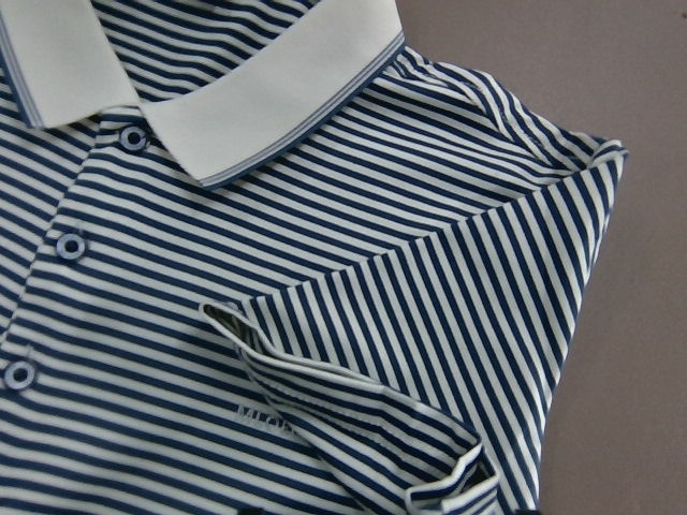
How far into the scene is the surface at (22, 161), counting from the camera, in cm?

The surface at (22, 161) sits about 19.8 cm away.

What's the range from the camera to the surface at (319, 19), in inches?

Looks like 8.4 in.

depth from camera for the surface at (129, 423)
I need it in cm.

Roughly 17.9 cm from the viewpoint.

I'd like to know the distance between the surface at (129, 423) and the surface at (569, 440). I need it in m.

Roughly 0.169 m in a straight line.

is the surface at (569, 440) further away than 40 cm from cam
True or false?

False

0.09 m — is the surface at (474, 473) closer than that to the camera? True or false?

False

